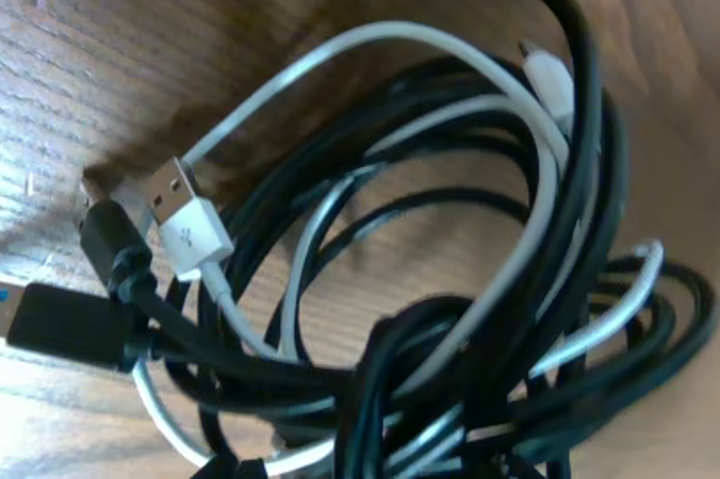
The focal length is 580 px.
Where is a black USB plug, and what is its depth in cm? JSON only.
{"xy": [59, 321], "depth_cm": 11.8}
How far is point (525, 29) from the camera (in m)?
0.173
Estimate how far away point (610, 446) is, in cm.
39.1
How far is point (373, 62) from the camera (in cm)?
15.5
